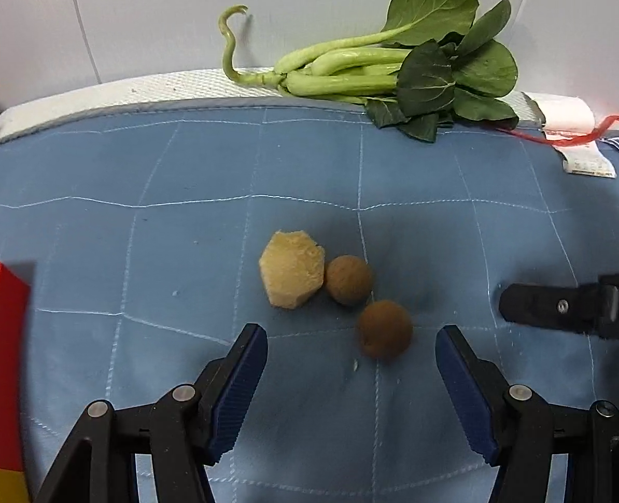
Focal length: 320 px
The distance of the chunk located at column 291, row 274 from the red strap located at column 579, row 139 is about 25.7 centimeters.
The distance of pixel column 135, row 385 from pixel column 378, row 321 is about 11.3 centimeters.
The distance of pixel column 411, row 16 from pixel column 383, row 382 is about 23.6 centimeters.
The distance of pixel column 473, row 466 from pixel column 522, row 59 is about 29.9 centimeters.
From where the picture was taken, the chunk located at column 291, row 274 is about 13.1 centimeters away.
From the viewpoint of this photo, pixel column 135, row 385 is 12.0 centimeters away.
